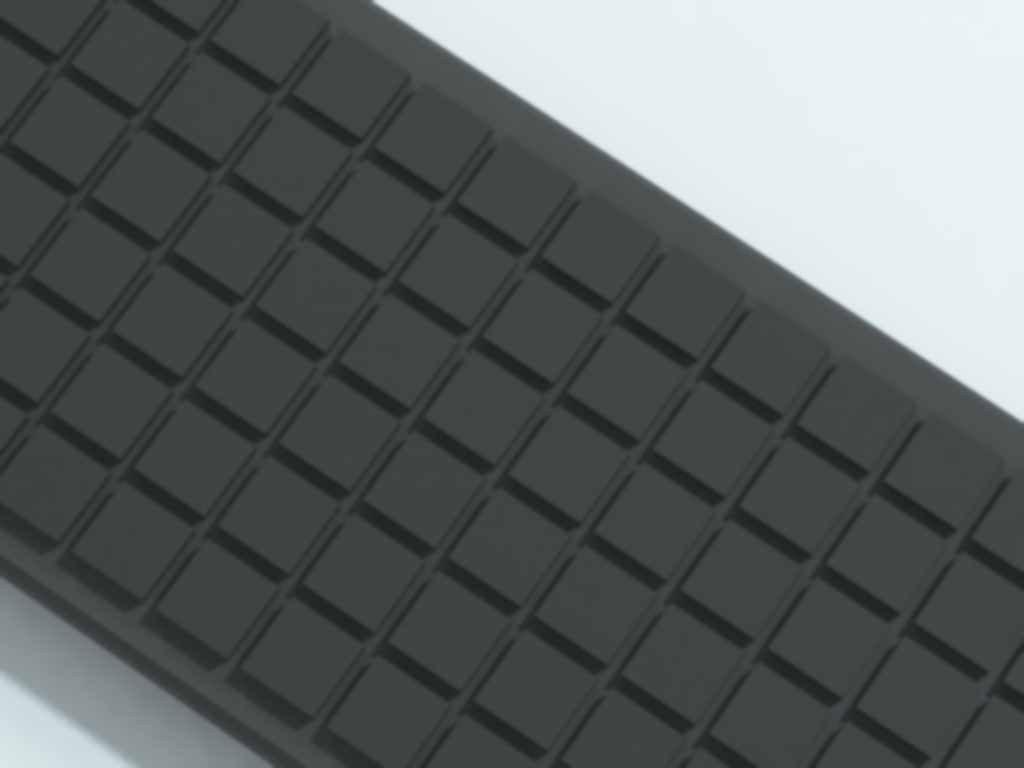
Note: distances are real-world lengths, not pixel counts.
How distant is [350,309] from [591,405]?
0.048 m

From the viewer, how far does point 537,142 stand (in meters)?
0.698

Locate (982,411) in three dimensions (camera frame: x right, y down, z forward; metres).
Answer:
(0.087, 0.005, 0.683)

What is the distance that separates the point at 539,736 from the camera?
2.174 feet

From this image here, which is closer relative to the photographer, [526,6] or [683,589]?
[683,589]

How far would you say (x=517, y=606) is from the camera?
672 millimetres

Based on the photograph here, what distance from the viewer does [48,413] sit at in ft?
2.243

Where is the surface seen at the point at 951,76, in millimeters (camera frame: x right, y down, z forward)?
(85, -59, 717)

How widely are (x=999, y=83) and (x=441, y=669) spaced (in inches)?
6.34

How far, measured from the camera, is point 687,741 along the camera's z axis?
0.665m

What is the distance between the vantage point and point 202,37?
0.705 m

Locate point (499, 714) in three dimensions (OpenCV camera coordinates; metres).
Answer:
(-0.002, 0.059, 0.664)

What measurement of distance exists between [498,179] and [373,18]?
0.041m

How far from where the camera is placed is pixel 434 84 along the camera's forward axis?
70.2 cm

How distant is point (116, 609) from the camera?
0.673m

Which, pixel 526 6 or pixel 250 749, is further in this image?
pixel 526 6

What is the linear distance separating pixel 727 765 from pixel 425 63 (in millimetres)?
146

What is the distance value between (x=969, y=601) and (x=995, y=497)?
0.021m

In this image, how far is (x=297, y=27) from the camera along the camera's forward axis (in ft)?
2.304

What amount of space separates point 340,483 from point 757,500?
76 millimetres
